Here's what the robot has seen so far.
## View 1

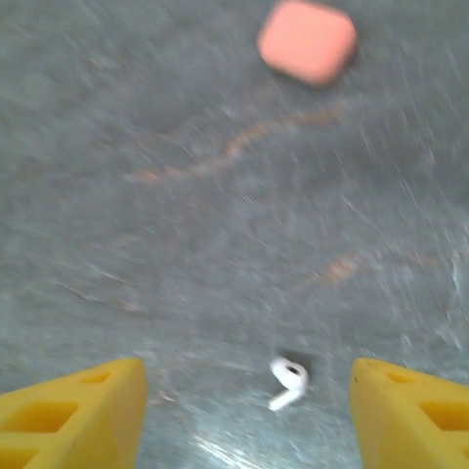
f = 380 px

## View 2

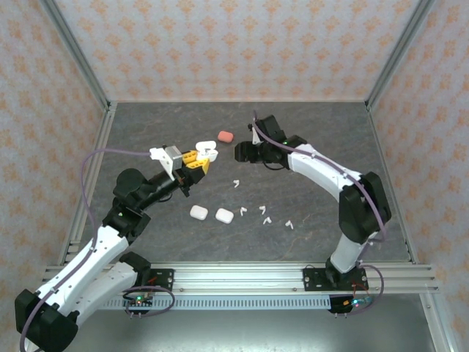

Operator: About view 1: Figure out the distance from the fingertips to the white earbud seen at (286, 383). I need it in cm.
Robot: Approximately 14.0 cm
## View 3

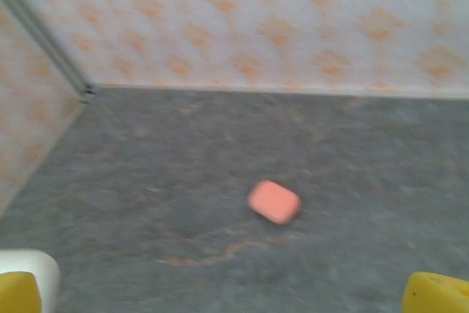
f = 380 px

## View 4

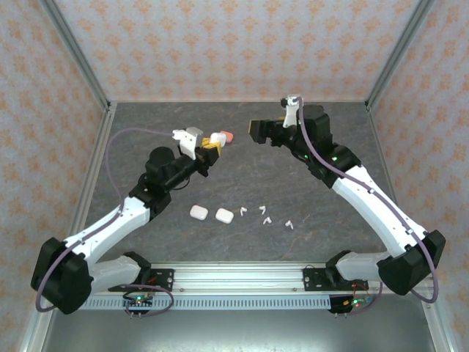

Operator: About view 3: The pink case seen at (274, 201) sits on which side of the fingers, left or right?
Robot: Right
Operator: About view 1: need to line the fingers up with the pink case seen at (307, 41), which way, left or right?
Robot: Right
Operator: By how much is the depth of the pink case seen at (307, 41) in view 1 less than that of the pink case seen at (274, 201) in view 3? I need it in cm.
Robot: 23.1 cm
